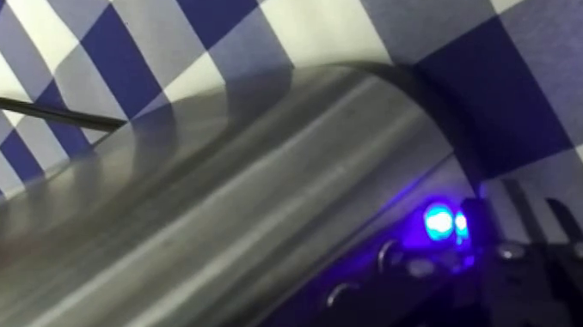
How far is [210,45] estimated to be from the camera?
10.42 inches

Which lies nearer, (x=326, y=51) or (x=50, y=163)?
(x=326, y=51)

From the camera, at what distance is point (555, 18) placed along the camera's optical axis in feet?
0.53

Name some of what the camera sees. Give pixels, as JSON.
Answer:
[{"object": "blue light", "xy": [438, 221]}]

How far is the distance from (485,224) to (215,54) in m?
0.15

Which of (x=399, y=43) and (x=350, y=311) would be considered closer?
(x=350, y=311)

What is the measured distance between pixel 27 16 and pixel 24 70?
0.04 m

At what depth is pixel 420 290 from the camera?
0.11m

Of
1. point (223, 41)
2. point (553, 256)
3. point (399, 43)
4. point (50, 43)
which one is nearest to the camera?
point (553, 256)

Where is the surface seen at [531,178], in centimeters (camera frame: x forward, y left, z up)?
(18.9, -7.5, -0.5)

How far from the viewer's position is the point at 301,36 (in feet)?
0.75

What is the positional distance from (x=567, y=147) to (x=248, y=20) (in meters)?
0.13

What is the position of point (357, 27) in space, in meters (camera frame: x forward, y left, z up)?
(0.209, -0.022, 0.045)

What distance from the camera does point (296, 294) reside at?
0.486ft

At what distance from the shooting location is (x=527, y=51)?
0.562ft

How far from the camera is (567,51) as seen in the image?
0.16m

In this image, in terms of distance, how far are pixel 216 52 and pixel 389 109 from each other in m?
0.11

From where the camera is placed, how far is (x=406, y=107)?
0.583 ft
